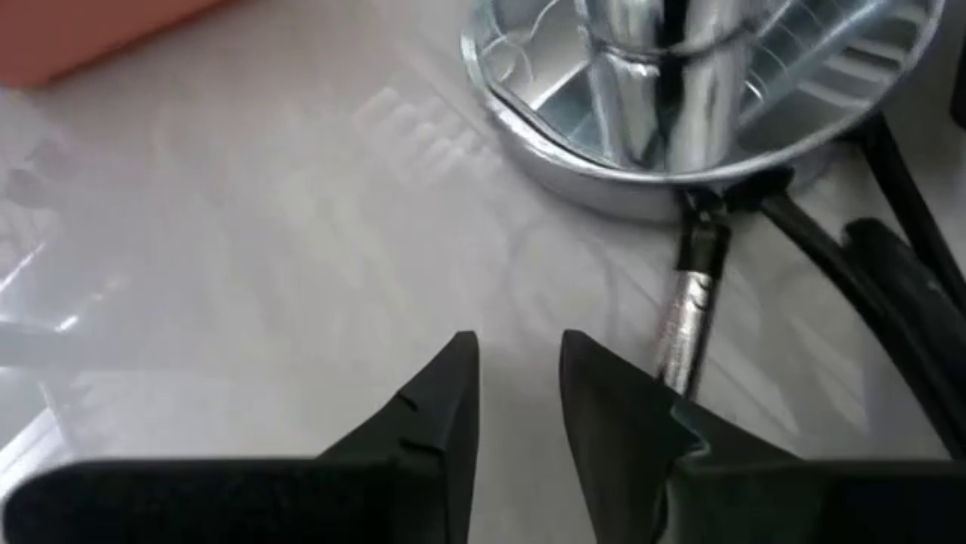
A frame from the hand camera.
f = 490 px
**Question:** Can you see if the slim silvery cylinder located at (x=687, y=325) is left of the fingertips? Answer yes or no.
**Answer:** No.

